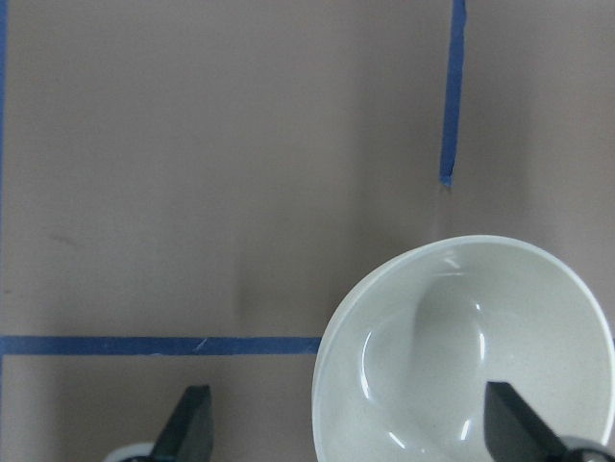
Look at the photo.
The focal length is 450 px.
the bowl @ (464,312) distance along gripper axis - 12.3 cm
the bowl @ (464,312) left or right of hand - right
